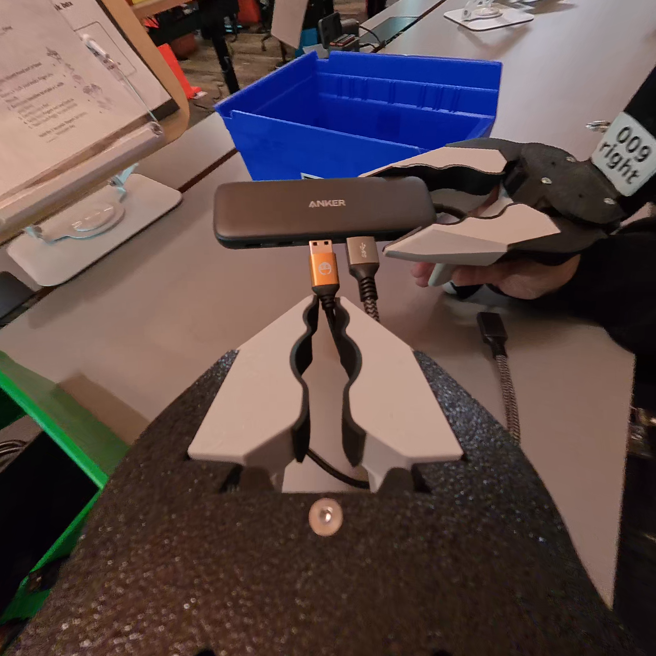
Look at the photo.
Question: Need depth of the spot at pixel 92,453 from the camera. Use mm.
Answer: Roughly 141 millimetres.

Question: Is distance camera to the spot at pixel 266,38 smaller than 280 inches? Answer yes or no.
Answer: Yes.

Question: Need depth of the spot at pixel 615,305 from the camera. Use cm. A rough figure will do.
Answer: Somewhere near 22 centimetres.

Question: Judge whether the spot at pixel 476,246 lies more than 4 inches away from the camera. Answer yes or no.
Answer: Yes.

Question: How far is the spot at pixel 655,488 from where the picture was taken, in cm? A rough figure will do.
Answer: It's 21 centimetres away.

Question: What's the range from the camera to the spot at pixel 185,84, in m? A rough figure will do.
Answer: 2.72 metres, roughly.

